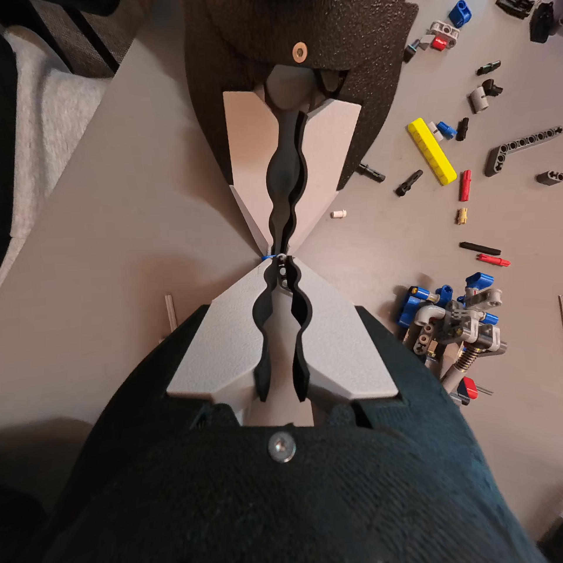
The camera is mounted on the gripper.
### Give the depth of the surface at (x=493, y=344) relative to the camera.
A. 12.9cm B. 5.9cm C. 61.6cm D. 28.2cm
A

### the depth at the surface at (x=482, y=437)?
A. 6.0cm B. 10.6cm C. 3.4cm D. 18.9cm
D

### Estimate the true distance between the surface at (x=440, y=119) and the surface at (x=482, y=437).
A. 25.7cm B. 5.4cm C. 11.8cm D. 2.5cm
A

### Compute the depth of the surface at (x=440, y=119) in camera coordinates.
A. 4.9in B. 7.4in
B

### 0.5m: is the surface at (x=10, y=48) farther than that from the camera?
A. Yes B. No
B

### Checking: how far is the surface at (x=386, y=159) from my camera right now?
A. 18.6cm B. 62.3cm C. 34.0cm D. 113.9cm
A

